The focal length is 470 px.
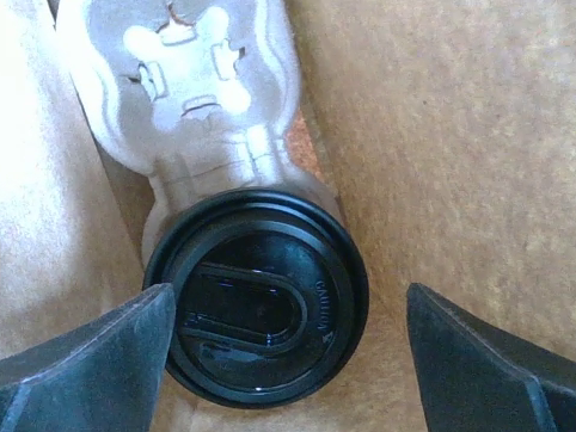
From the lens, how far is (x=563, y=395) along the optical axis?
0.062 m

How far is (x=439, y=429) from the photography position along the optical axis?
0.112 m

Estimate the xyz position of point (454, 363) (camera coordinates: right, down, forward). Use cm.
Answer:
(3.7, 3.3, 10.2)

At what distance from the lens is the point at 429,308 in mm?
123

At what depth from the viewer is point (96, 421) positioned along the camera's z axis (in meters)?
0.090

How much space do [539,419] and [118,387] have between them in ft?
0.271

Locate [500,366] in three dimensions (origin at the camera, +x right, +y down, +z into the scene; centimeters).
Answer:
(3.8, 2.7, 8.1)

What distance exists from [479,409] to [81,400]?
7.5cm

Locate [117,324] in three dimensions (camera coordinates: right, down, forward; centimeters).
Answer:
(-3.8, 2.4, 10.5)

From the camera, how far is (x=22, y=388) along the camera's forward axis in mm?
67

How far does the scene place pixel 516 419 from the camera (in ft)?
0.241

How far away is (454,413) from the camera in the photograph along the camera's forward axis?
10.2cm

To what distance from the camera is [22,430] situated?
2.59 inches

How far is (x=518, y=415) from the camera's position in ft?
0.239

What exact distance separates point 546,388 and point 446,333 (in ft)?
0.136

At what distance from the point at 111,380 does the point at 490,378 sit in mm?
76
